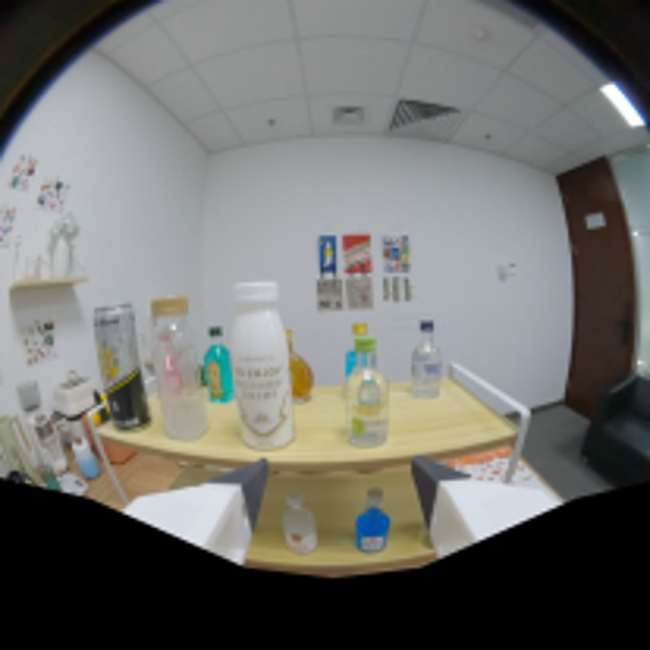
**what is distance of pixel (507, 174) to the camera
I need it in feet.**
6 ft.

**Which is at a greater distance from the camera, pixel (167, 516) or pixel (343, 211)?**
Pixel (343, 211).

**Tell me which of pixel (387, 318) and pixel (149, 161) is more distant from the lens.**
Pixel (387, 318).

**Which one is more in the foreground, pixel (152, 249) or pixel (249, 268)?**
Pixel (152, 249).

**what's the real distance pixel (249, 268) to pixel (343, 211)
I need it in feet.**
3 ft.

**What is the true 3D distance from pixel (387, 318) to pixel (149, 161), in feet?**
7 ft.

